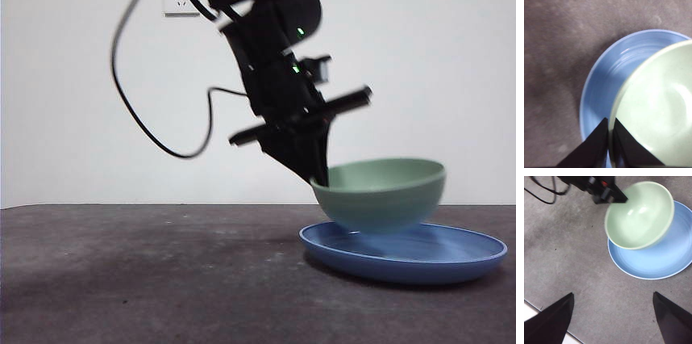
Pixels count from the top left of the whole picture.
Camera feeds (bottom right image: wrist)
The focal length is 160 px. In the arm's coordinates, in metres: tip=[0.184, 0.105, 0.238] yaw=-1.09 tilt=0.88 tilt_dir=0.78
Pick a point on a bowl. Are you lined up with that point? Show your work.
Bowl: pixel (640, 215)
Going straight down, the gripper lands at: (650, 322)
Offset right in the picture ≈ 0.005 m (as if seen from straight overhead; perspective puts the point's pixel left of the landing spot)
Offset up in the picture ≈ 0.216 m
Picture right, in the arm's axes = (cos(yaw), sin(yaw)) = (cos(-1.09), sin(-1.09)) = (0.462, -0.887)
Picture up, in the arm's axes = (-sin(yaw), cos(yaw)) = (0.887, 0.462)
Move = offset right × picture right + offset up × picture up = 0.005 × (0.462, -0.887) + 0.216 × (0.887, 0.462) = (0.194, 0.095) m
Target = tip + move = (0.184, 0.105) + (0.194, 0.095) = (0.378, 0.200) m
Distance to move = √(0.194² + 0.095²) = 0.216 m
Lined up (within 0.02 m)? 0.216 ≥ 0.02, so no
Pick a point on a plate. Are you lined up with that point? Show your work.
Plate: pixel (662, 256)
Going straight down, the gripper lands at: (650, 322)
Offset right in the picture ≈ 0.040 m
Offset up in the picture ≈ 0.131 m
Picture right, in the arm's axes = (cos(yaw), sin(yaw)) = (cos(-1.09), sin(-1.09)) = (0.462, -0.887)
Picture up, in the arm's axes = (-sin(yaw), cos(yaw)) = (0.887, 0.462)
Move = offset right × picture right + offset up × picture up = 0.040 × (0.462, -0.887) + 0.131 × (0.887, 0.462) = (0.135, 0.025) m
Target = tip + move = (0.184, 0.105) + (0.135, 0.025) = (0.319, 0.130) m
Distance to move = √(0.135² + 0.025²) = 0.137 m
Lined up (within 0.02 m)? 0.137 ≥ 0.02, so no
